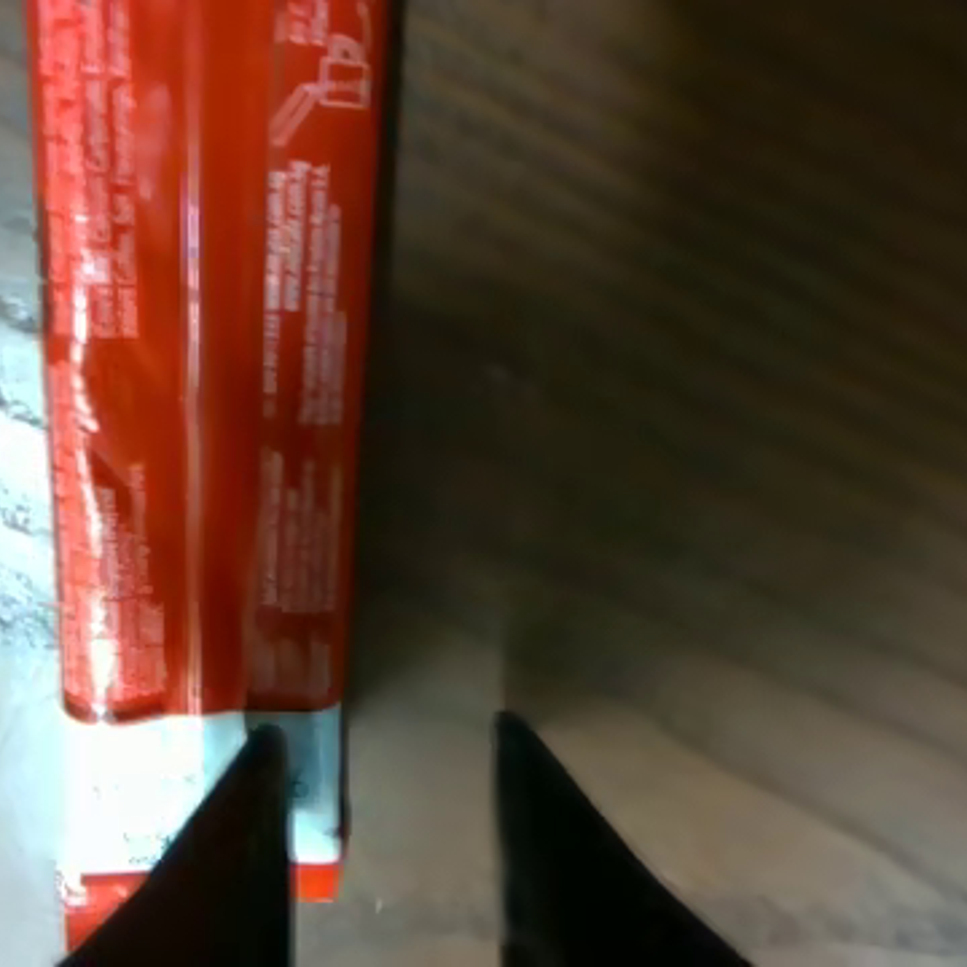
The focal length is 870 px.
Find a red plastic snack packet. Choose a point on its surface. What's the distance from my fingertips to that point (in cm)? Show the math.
Where the fingertips would meet: pixel (366, 799), depth ≈ 9.5 cm
Red plastic snack packet: pixel (205, 95), depth ≈ 7.6 cm
Ahead = object depth - fingertip depth = 7.6 - 9.5 = -1.9 cm
Right of the fingertips ≈ -1.4 cm
Down from the fingertips ≈ -6.8 cm
Distance = √(ahead² + right² + down²) = √((-1.9)² + (-1.4)² + (-6.8)²) = 7.2 cm
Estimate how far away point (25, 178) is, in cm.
8.1
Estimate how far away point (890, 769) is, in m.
0.107
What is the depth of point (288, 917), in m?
0.088
